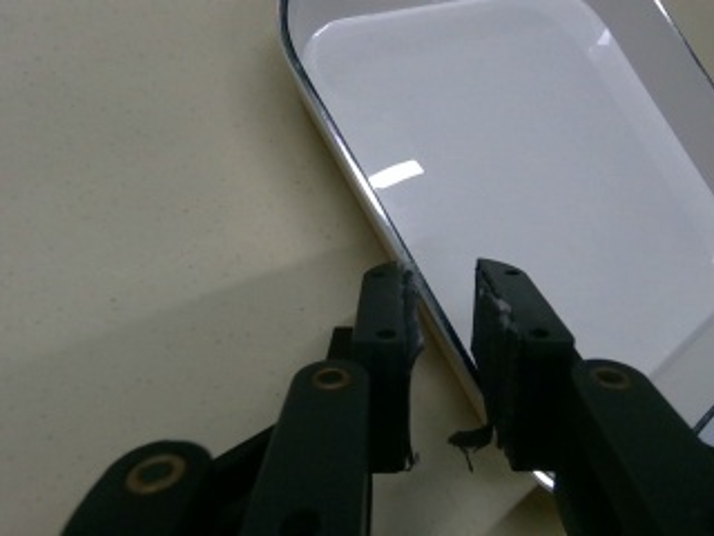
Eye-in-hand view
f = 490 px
### Can you tell me whether the point at 532,175 or the point at 222,420 is closer to the camera?
[A] the point at 222,420
[B] the point at 532,175
A

### I want to know how far the point at 527,389 is from the camera.
[A] 7 centimetres
[B] 4 centimetres
A

### For the point at 45,389 and the point at 518,322, how much farther from the camera is the first?
[A] 7 centimetres
[B] 1 centimetre
[C] 3 centimetres
C

